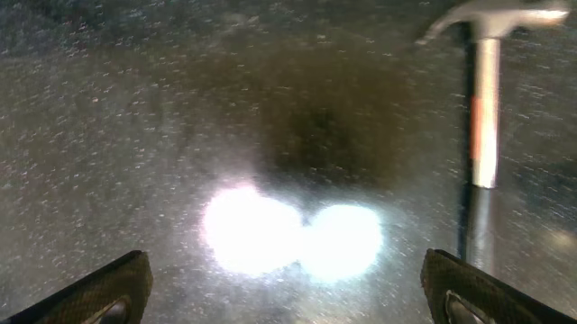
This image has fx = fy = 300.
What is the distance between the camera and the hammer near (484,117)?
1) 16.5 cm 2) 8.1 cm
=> 1) 16.5 cm
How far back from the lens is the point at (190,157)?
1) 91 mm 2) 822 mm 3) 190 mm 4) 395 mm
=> 3) 190 mm
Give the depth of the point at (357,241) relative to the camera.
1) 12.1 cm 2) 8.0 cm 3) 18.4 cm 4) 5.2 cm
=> 3) 18.4 cm
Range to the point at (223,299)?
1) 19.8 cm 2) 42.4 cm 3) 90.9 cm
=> 1) 19.8 cm
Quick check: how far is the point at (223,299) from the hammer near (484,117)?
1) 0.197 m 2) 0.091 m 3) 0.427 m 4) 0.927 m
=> 1) 0.197 m
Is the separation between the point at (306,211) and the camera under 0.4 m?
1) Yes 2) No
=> 1) Yes
